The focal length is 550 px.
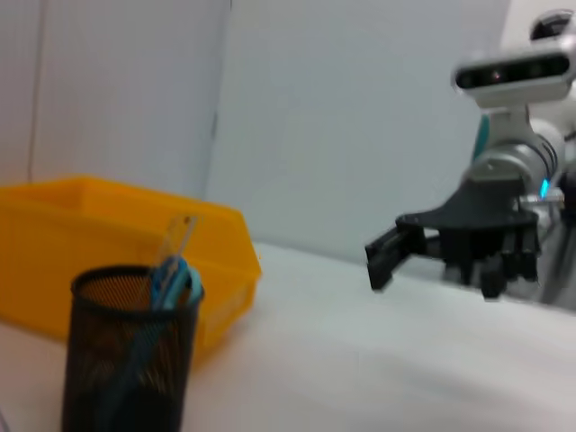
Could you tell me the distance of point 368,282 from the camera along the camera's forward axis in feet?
2.534

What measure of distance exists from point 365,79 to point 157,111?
30.9 cm

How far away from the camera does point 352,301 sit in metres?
0.687

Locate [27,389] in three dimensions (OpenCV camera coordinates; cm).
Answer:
(-18.5, 12.5, 40.3)

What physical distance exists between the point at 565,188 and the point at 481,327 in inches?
57.05

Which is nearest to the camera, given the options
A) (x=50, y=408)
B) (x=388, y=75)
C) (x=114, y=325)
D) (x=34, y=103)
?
(x=114, y=325)

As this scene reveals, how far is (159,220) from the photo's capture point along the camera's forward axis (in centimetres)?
56.8

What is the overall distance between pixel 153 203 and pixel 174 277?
0.702 ft

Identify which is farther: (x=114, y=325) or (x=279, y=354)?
(x=279, y=354)

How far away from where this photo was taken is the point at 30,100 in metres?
0.500

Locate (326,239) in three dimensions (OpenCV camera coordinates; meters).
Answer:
(0.072, 0.035, 0.882)

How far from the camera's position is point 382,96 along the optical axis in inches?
31.84

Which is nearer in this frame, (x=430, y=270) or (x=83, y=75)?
(x=83, y=75)

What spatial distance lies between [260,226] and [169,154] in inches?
8.31

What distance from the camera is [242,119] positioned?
875mm

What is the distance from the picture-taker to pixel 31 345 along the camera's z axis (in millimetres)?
466

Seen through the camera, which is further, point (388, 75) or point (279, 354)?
point (388, 75)

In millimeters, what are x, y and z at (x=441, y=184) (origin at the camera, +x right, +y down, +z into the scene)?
(236, -51, 814)

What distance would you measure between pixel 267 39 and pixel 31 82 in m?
0.424

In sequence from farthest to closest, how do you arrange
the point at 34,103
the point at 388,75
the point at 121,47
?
the point at 388,75, the point at 121,47, the point at 34,103

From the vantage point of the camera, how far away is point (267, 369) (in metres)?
0.482

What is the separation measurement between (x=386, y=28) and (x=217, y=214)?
419mm

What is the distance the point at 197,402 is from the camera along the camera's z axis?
0.416 meters
